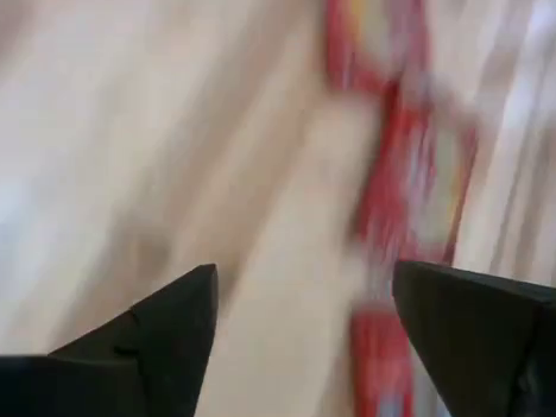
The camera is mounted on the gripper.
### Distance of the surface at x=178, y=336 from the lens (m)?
The depth is 0.08 m.

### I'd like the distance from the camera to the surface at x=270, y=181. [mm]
It's about 272 mm away.

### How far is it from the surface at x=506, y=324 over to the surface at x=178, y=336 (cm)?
Best guess: 6 cm.

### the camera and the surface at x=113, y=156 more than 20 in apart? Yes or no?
No.

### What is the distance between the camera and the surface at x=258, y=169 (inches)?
I'd estimate 11 in.

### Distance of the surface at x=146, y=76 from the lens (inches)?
Estimated at 9 in.

